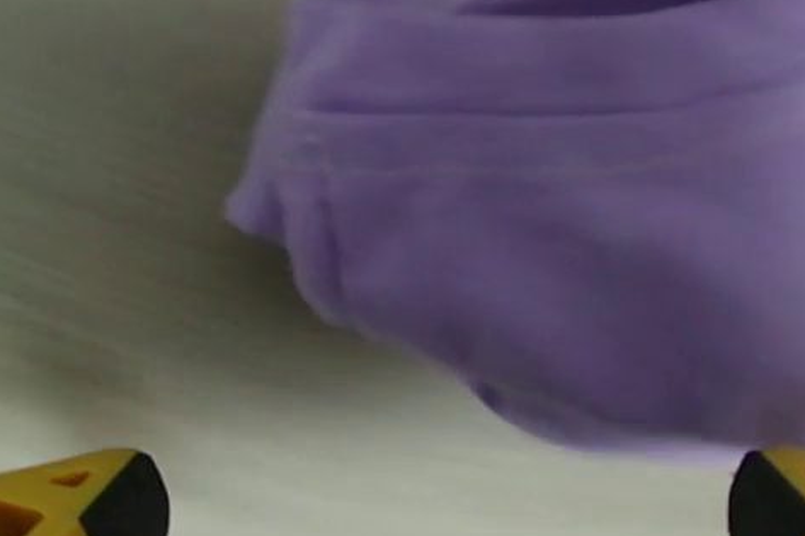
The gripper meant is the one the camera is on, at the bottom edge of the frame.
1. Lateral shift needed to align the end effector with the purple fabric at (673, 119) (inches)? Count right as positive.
1.3
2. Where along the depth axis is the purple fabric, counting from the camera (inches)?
3.8
